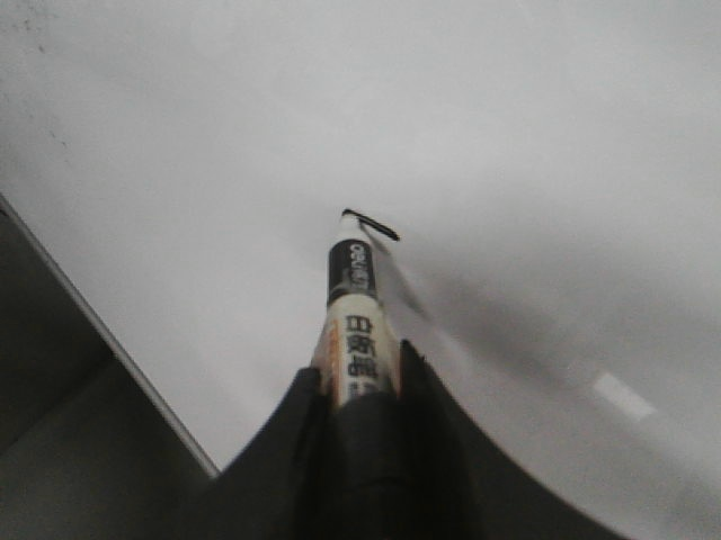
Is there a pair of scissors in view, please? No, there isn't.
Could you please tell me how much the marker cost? I'm sorry, but the marker's price can't be told from this photo.
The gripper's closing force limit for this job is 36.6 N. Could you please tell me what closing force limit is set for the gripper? The gripper's closing force limit is 36.6 N.
Estimate how far from the lens the short black stroke at (371, 225) is. Give it in mm. 190
What's the range from the camera to point (176, 117) in mm? 259
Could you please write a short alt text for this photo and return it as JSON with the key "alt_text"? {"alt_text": "A marker held by a dark gripper touches a white surface beside a short black mark."}
